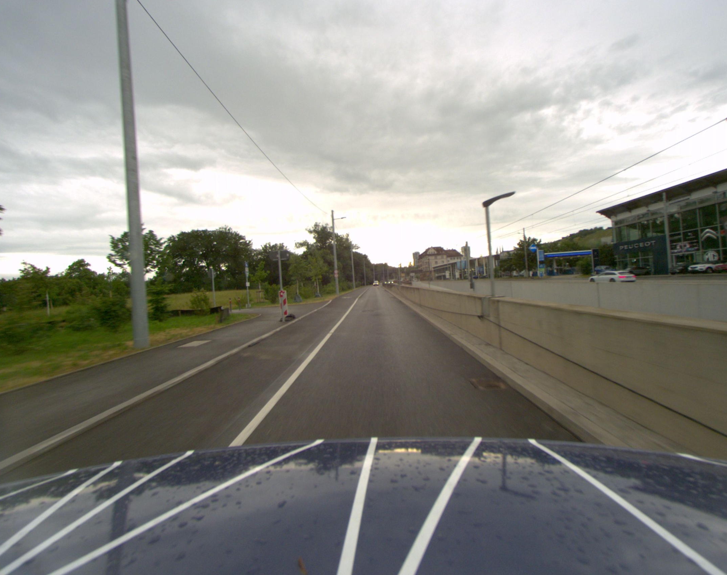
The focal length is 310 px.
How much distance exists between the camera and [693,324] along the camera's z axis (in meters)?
10.9

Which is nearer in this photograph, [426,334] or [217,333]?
[426,334]

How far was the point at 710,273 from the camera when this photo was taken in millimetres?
33839

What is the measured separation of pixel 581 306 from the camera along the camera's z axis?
1707 cm

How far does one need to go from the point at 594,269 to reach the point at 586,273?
10.1 feet

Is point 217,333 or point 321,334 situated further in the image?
point 217,333

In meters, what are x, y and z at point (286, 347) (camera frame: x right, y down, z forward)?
(-2.05, 1.60, 8.32)

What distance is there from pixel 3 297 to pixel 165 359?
259 feet

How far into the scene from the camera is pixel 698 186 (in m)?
38.4

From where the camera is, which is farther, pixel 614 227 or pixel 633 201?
pixel 614 227

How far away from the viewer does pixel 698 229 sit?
129 ft

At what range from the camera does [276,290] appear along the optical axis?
2731 cm

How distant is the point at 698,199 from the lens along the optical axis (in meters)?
38.9

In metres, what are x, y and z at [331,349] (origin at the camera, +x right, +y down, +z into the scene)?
(-0.79, 1.57, 7.83)

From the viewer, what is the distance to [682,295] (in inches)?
442

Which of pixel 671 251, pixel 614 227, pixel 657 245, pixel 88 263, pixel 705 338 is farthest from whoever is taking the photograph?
pixel 88 263

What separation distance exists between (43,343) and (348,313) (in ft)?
36.4

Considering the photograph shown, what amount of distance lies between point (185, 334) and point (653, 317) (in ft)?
61.2

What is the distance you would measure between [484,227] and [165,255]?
1735 centimetres

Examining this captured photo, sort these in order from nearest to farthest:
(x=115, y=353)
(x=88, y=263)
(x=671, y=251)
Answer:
(x=115, y=353), (x=671, y=251), (x=88, y=263)

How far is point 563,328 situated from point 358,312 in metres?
13.3

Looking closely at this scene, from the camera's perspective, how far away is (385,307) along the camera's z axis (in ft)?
61.7

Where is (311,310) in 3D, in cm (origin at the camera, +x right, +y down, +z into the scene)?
(-311, 139, 1883)
